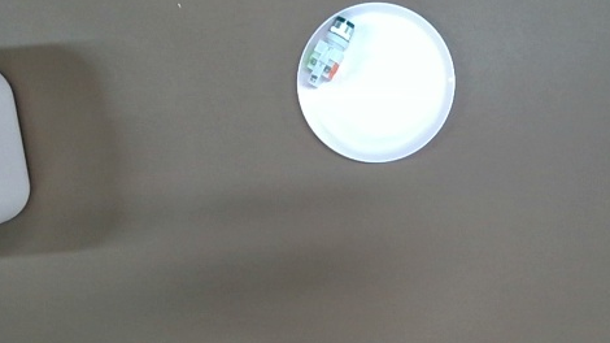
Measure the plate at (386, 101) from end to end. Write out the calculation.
True span: about 18.4 cm
Edge pixels: (376, 3), (376, 161)
Span in the image = 161 - 3 = 158 px
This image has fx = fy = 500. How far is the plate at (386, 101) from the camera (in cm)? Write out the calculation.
Distance from the camera = focal length * true span / span in the image = 500 * 18.4 / 158 = 58.2 cm
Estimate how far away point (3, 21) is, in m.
0.604
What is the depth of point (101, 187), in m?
0.628
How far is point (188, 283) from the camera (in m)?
0.641
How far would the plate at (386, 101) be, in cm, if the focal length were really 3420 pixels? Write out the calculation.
Distance from the camera = focal length * true span / span in the image = 3420 * 18.4 / 158 = 398.3 cm
